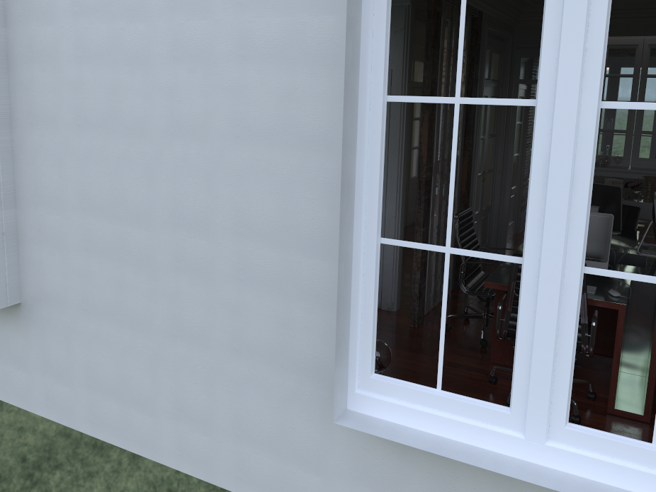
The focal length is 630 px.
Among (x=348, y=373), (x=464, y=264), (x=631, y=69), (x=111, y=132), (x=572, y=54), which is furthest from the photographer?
(x=631, y=69)

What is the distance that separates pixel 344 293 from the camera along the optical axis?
2.47 m

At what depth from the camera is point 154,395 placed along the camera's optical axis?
3.36 metres

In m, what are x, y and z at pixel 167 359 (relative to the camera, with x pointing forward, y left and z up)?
(3.26, 0.83, -0.59)

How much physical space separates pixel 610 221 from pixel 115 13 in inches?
131

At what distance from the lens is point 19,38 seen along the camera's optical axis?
3.33 m

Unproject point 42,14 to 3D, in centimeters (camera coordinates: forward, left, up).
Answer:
(321, 151, 123)

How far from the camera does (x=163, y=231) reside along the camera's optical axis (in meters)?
3.11

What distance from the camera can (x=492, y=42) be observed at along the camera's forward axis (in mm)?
6660

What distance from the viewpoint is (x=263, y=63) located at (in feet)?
8.70

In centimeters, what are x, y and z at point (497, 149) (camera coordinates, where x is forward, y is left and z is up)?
(750, -203, 116)

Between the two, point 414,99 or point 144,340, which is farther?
point 144,340

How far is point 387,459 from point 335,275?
2.68 ft

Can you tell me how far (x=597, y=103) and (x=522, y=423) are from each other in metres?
1.15

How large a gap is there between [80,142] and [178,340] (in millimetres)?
1166

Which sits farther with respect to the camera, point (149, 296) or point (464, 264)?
point (464, 264)

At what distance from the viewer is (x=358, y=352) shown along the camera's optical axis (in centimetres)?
257

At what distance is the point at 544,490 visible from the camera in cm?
246

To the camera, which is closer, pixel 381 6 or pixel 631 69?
pixel 381 6

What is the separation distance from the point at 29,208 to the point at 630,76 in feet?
21.5

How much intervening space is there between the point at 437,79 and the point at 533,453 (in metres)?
3.49

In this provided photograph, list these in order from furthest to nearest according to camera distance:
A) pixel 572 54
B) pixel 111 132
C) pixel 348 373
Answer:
1. pixel 111 132
2. pixel 348 373
3. pixel 572 54

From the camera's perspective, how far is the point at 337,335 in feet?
8.06
